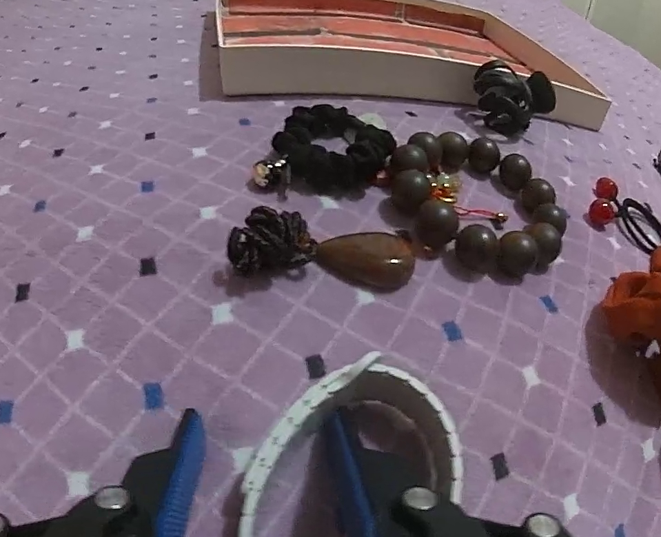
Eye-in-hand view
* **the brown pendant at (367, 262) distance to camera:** 161 mm
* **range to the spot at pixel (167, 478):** 76 mm
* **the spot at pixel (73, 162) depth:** 191 mm
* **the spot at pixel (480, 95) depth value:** 278 mm
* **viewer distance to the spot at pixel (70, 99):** 246 mm
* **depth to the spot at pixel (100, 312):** 133 mm
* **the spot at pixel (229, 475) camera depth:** 108 mm
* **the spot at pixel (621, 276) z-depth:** 162 mm
